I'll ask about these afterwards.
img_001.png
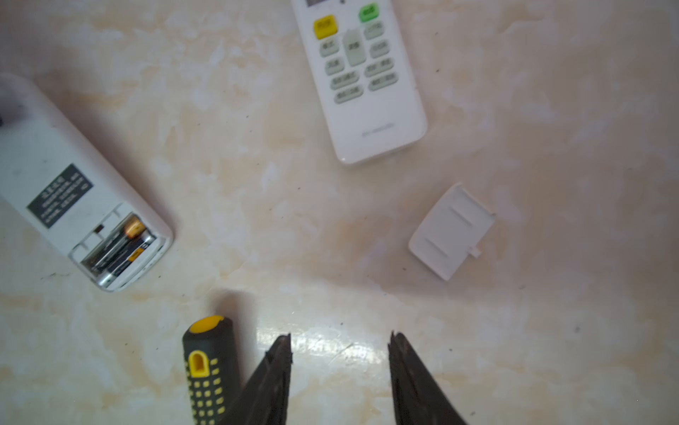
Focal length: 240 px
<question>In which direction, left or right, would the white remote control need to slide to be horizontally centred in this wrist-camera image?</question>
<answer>Right.</answer>
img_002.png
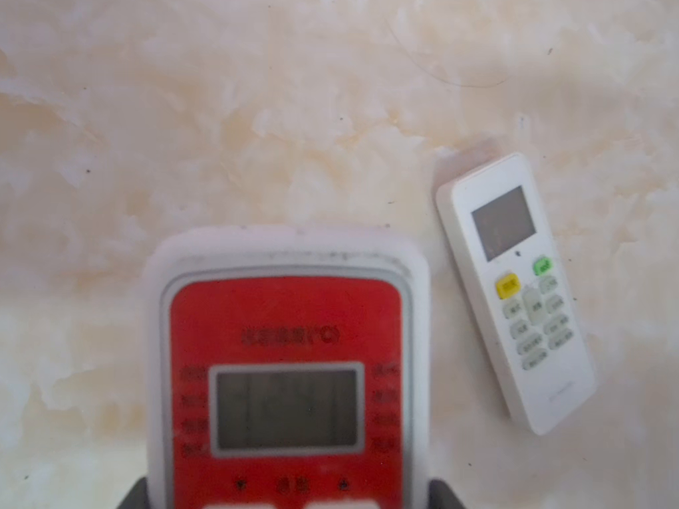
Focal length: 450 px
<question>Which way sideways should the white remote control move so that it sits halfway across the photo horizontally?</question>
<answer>Left.</answer>
